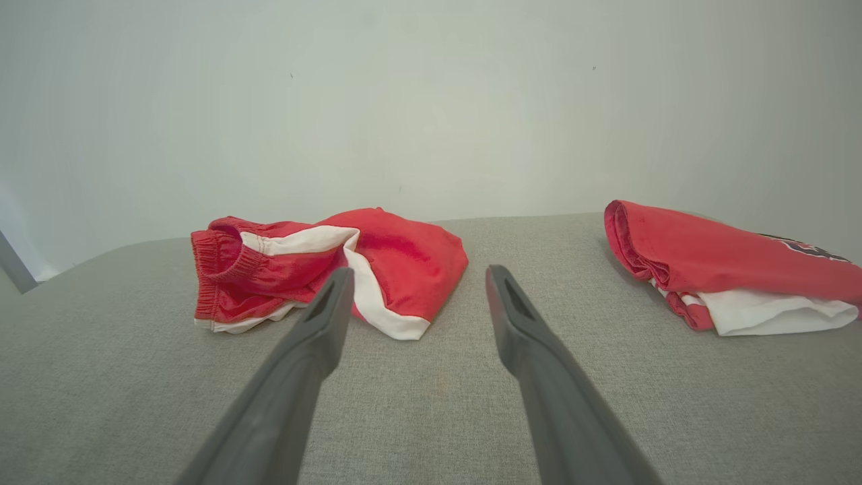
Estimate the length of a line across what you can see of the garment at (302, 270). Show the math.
Physical size ≈ 22.9 cm
Endpoints: (196, 266), (460, 276)
Size in pixels = √((460 - 196)² + (276 - 266)²) = 264 px
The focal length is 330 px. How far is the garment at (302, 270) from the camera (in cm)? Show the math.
Distance = focal length × physical size / size in pixels = 330 × 22.9 / 264 = 28.6 cm
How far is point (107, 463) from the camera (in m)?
0.208
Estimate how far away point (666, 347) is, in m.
0.241
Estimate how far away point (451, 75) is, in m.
0.605
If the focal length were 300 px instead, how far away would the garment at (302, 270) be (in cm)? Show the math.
Distance = focal length × physical size / size in pixels = 300 × 22.9 / 264 = 26.0 cm
